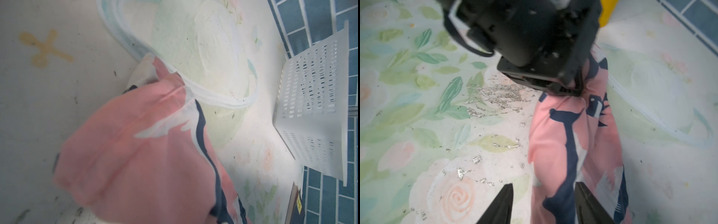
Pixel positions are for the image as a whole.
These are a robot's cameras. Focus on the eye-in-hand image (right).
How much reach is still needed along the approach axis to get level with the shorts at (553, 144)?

About 4.1 centimeters

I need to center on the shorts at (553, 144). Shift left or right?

Right

